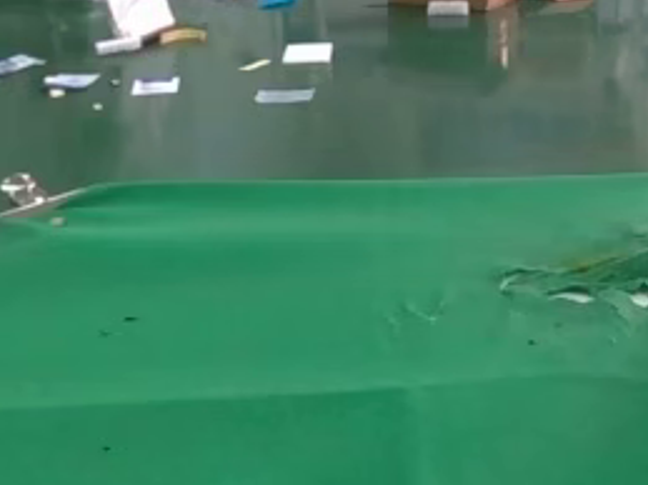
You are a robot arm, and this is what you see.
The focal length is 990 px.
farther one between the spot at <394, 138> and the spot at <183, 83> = the spot at <183, 83>
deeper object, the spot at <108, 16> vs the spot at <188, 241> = the spot at <108, 16>
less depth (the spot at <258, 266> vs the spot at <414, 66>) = the spot at <258, 266>
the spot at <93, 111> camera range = 10.4ft
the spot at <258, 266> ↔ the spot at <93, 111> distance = 8.4ft
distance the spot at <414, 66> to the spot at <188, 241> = 8.8ft
